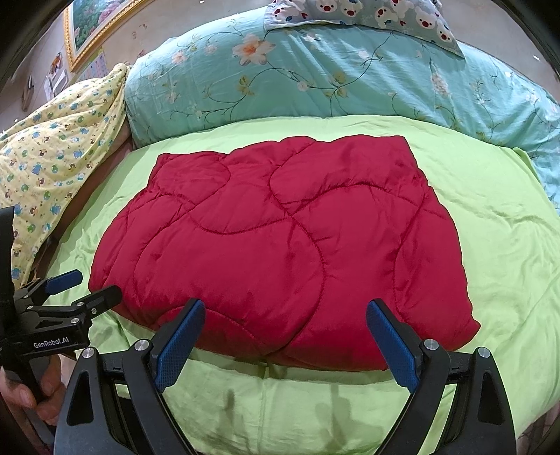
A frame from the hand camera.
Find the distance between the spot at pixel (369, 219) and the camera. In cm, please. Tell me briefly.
From the viewpoint of this photo, the spot at pixel (369, 219) is 18.8cm away.
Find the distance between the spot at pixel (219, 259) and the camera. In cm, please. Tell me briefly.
From the viewpoint of this photo, the spot at pixel (219, 259) is 18.5cm away.
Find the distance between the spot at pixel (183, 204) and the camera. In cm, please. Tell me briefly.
From the viewpoint of this photo, the spot at pixel (183, 204) is 25.0cm away.
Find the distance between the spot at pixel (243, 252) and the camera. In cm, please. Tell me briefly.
From the viewpoint of this photo, the spot at pixel (243, 252) is 18.6cm away.
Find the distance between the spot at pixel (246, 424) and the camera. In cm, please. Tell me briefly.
From the viewpoint of this photo, the spot at pixel (246, 424) is 16.3cm away.
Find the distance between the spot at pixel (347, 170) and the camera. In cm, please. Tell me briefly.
From the viewpoint of this photo, the spot at pixel (347, 170) is 22.7cm away.
